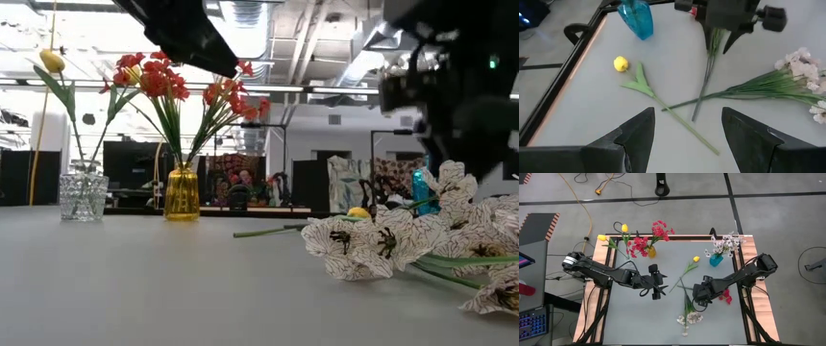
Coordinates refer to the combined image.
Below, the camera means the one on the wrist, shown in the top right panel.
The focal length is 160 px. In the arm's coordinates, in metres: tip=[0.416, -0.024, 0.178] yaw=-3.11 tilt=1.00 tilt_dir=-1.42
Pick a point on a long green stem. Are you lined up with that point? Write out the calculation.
Long green stem: at (684, 123)
Where the gripper would land if lowered straight down: (702, 164)
Offset right in the image ≈ -0.026 m
Offset up in the image ≈ 0.071 m
Image right, in the arm's axes = (cos(yaw), sin(yaw)) = (cos(-3.11), sin(-3.11)) = (-1.000, -0.032)
Image up, in the arm's axes = (-sin(yaw), cos(yaw)) = (0.032, -1.000)
Move = offset right × image right + offset up × image up = -0.026 × (-1.000, -0.032) + 0.071 × (0.032, -1.000) = (0.028, -0.070) m
New position = tip + move = (0.416, -0.024) + (0.028, -0.070) = (0.444, -0.094) m
Distance to move = √(0.028² + (-0.070)²) = 0.075 m
Lined up (within 0.02 m)? 0.075 ≥ 0.02, so no
